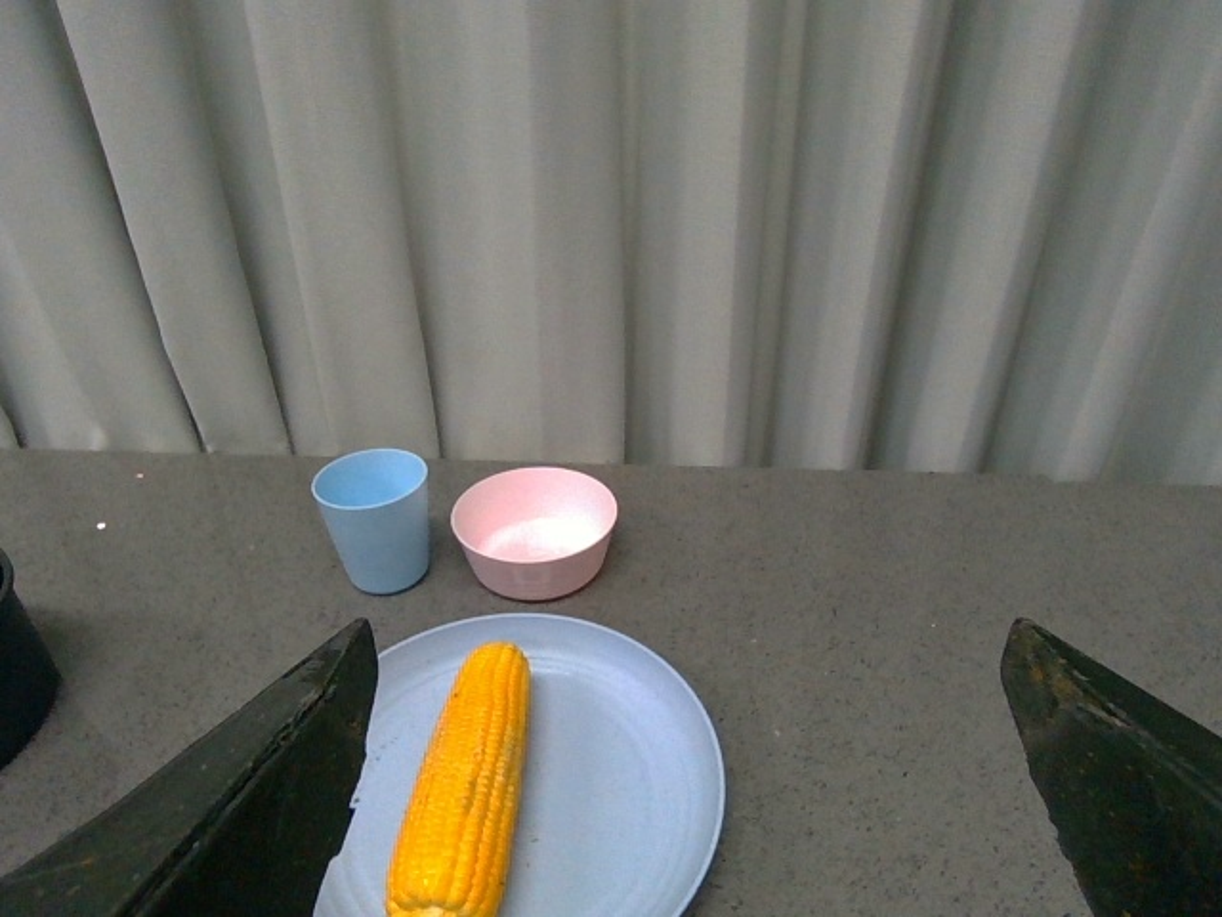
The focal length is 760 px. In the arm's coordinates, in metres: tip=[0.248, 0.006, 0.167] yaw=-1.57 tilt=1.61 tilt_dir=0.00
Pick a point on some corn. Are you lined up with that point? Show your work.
Corn: at (464, 784)
Spot straight below the gripper: below the image
Offset right in the image ≈ -0.082 m
Offset up in the image ≈ 0.161 m
Image right, in the arm's axes = (cos(yaw), sin(yaw)) = (cos(-1.57), sin(-1.57)) = (0.001, -1.000)
Image up, in the arm's axes = (-sin(yaw), cos(yaw)) = (1.000, 0.001)
Move = offset right × image right + offset up × image up = -0.082 × (0.001, -1.000) + 0.161 × (1.000, 0.001) = (0.161, 0.082) m
Goal = tip + move = (0.248, 0.006) + (0.161, 0.082) = (0.409, 0.088) m
Length of the move = √(0.161² + 0.082²) = 0.181 m
Lined up (within 0.02 m)? 0.181 ≥ 0.02, so no
